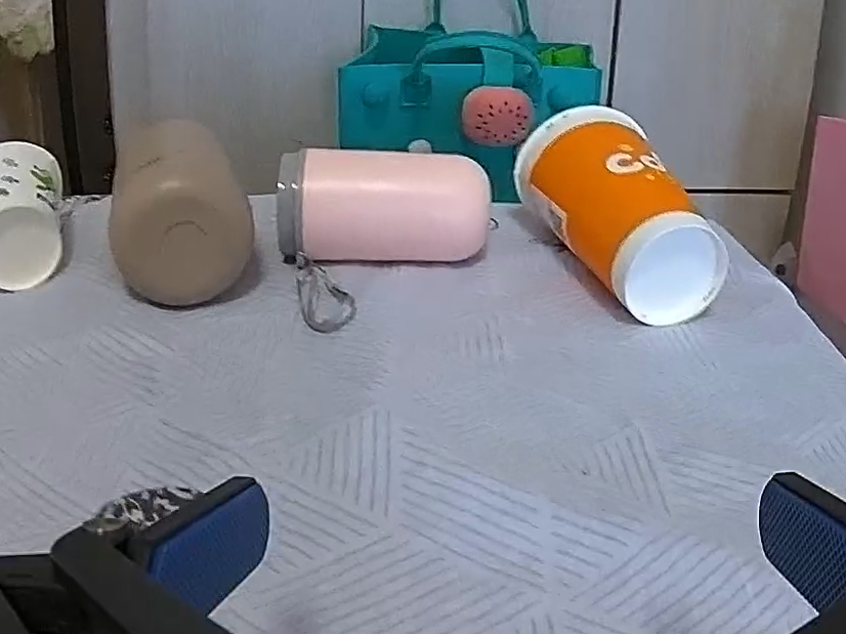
If something were placed exactly halfway between the orange paper cup and the pink tumbler at pixel (x=384, y=206), would it appear to the right of the orange paper cup?
Answer:
No
Which half of a non-mirrored copy of this photo contains the orange paper cup, left or right?
Answer:
Right
Should the camera swing right or left to carry the tan tumbler at pixel (x=179, y=212) away from the centre of the view?
Answer:
Right
Suppose someone rolled the pink tumbler at pixel (x=384, y=206) directly at the tan tumbler at pixel (x=179, y=212). Would it head toward the left or right of the photo?
Answer:
Left
